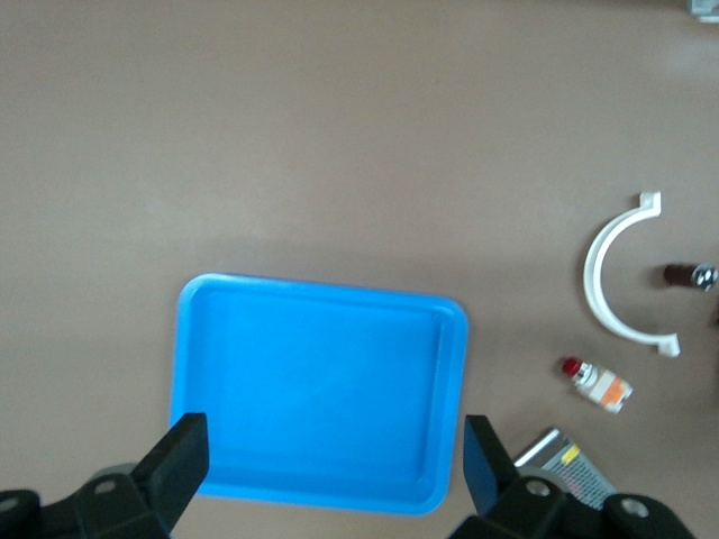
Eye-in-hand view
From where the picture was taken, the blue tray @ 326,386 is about 53 cm away.
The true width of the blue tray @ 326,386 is 33 cm.
